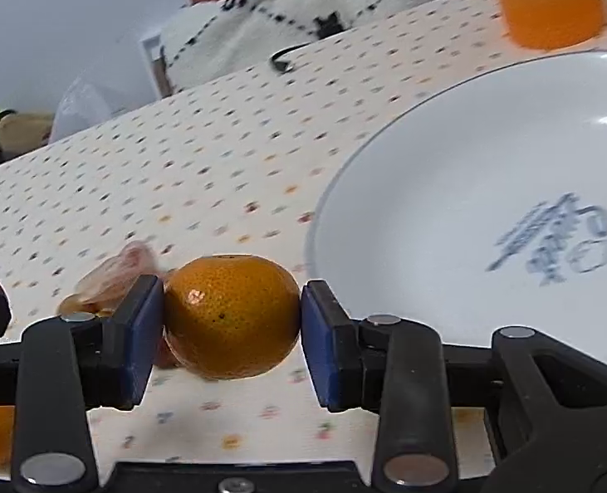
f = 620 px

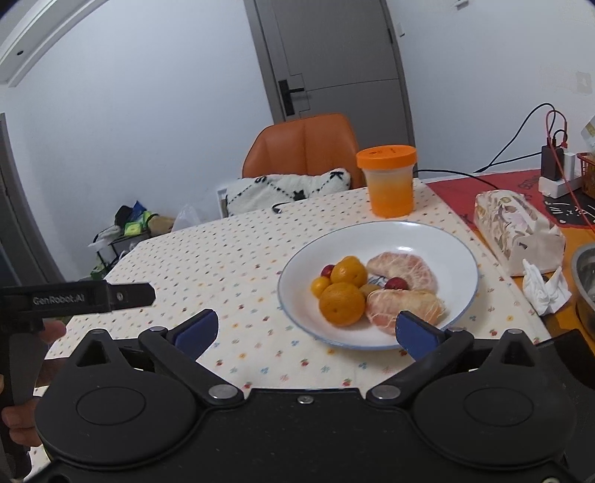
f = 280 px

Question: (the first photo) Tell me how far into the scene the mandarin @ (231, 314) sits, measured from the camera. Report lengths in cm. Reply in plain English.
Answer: The camera is separated from the mandarin @ (231, 314) by 13.2 cm.

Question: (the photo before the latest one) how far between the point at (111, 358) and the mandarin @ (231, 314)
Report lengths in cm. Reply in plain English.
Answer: Taking depth into account, the point at (111, 358) and the mandarin @ (231, 314) are 3.9 cm apart.

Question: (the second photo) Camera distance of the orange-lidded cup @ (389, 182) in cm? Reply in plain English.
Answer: The range from the camera to the orange-lidded cup @ (389, 182) is 42.1 cm.

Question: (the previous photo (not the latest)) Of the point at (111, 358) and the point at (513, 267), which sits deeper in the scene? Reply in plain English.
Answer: As for the point at (111, 358) and the point at (513, 267), the farther away is the point at (513, 267).

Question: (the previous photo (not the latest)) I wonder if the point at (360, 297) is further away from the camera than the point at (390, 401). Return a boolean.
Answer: true

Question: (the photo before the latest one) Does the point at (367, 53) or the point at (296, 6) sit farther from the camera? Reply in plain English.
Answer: Of the point at (367, 53) and the point at (296, 6), the one with the larger depth is the point at (296, 6).

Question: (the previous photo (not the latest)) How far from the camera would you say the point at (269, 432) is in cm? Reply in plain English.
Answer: Seen from the camera, the point at (269, 432) lies at a depth of 23.7 cm.

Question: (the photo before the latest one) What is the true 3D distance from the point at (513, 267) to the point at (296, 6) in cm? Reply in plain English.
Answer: The point at (513, 267) and the point at (296, 6) are 71.9 cm apart.

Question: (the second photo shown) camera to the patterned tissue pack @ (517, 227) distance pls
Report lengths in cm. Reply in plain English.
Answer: The photo places the patterned tissue pack @ (517, 227) at a depth of 24.4 cm.

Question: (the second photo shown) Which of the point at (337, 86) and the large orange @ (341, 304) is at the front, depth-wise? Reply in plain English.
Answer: Between the point at (337, 86) and the large orange @ (341, 304), the one more in the foreground is the large orange @ (341, 304).

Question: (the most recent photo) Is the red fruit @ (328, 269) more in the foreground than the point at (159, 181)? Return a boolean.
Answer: true

